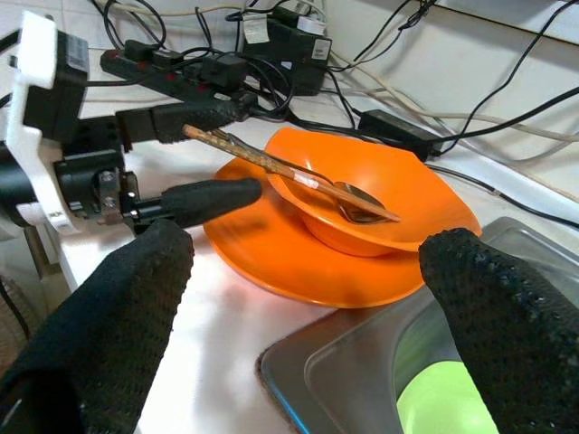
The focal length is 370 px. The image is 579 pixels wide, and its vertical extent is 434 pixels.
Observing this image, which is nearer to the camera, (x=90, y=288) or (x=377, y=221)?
(x=90, y=288)

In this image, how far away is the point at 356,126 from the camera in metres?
0.632

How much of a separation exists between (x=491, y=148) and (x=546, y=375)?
557mm

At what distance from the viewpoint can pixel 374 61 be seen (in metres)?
0.660

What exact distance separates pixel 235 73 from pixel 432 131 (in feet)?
1.071

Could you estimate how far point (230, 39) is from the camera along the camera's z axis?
2.560ft

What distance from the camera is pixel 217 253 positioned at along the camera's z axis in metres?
0.287

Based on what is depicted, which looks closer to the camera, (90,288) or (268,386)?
(90,288)

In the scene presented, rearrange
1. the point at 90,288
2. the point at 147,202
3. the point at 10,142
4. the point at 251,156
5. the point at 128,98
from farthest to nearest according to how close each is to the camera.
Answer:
1. the point at 128,98
2. the point at 251,156
3. the point at 147,202
4. the point at 10,142
5. the point at 90,288

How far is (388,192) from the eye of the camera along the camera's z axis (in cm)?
38.3

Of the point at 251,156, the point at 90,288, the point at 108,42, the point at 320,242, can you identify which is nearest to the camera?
the point at 90,288

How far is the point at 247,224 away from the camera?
31.4 centimetres

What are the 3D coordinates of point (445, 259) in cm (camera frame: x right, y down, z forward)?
(3.9, 1.1, 9.1)

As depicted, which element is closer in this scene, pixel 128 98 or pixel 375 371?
pixel 375 371

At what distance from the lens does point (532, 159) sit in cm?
50.2

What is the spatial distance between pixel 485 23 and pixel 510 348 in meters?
0.580

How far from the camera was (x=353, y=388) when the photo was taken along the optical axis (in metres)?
0.221

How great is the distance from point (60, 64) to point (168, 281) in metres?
0.135

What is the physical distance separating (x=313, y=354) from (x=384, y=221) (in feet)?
0.546

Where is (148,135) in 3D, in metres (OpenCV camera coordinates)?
(-0.102, -0.057, 0.258)

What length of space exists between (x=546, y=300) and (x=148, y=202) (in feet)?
0.631

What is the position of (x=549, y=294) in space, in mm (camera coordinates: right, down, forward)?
(48, 15, 67)

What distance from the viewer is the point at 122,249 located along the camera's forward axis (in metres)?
0.081
